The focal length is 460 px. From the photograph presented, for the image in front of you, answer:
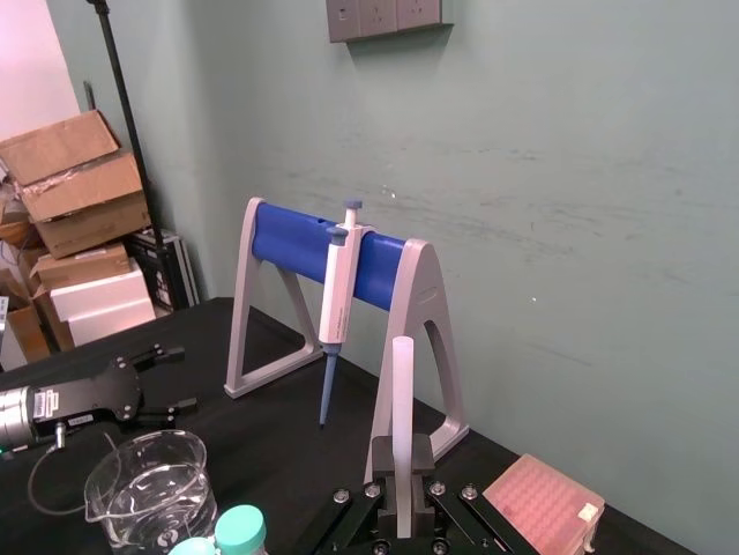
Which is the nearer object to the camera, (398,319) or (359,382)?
(398,319)

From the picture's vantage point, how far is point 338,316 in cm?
45.7

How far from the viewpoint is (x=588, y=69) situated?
1.950ft

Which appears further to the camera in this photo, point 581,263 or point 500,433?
point 500,433

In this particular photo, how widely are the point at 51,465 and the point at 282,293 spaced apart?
87.2 cm

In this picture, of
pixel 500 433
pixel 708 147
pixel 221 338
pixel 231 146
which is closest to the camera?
pixel 708 147

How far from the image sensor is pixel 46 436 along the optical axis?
455mm

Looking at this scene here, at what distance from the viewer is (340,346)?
472mm

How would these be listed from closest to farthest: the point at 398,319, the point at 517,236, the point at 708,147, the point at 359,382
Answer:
the point at 398,319 < the point at 708,147 < the point at 359,382 < the point at 517,236

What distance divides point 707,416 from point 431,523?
2.178 feet

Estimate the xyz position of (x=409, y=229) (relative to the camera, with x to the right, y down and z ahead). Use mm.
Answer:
(70, -110, 908)

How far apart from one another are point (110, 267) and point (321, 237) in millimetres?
1484

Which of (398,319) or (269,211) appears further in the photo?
(269,211)

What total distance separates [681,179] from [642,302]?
0.174 meters

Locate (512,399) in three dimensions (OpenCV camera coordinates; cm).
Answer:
(26.3, 21.8, 86.4)

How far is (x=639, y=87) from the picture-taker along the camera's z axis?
561 mm

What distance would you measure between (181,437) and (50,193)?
154.7 cm

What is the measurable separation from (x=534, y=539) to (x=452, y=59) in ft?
2.206

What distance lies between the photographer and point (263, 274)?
1440mm

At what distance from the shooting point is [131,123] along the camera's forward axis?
3.689 feet

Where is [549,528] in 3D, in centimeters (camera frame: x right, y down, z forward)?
(15.0, 20.9, 38.6)

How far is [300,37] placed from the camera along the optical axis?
95.5 cm

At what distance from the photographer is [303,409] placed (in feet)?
2.039
